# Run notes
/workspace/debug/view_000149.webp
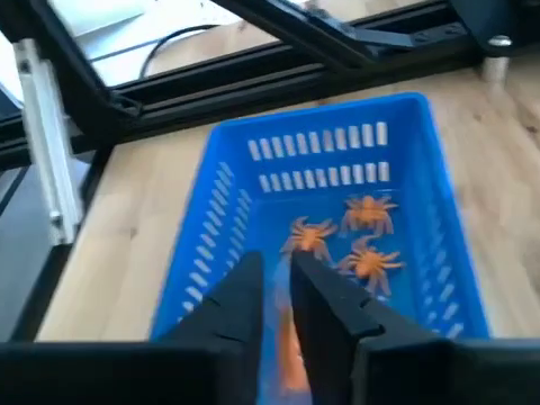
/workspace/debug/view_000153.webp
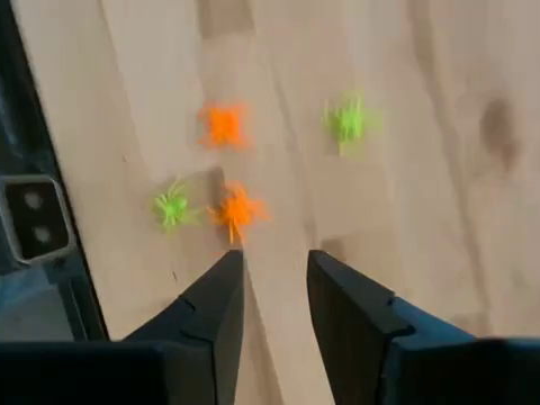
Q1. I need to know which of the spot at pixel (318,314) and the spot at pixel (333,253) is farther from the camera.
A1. spot at pixel (333,253)

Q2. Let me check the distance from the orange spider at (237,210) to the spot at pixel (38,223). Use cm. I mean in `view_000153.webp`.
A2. 10.6

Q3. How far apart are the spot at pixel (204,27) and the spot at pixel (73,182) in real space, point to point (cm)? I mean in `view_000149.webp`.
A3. 27.7

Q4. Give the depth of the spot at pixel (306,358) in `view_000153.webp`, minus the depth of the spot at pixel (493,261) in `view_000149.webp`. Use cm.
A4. 4.1

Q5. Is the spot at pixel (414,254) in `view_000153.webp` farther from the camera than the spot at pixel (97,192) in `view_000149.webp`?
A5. No.

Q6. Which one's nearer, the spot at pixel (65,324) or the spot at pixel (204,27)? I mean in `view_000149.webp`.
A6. spot at pixel (65,324)

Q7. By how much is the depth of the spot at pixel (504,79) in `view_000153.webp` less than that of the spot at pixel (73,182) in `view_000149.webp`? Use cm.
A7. 6.7

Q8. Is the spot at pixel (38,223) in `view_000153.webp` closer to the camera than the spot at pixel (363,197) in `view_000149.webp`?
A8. Yes.

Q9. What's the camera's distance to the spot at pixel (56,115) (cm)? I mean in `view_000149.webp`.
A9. 26.5

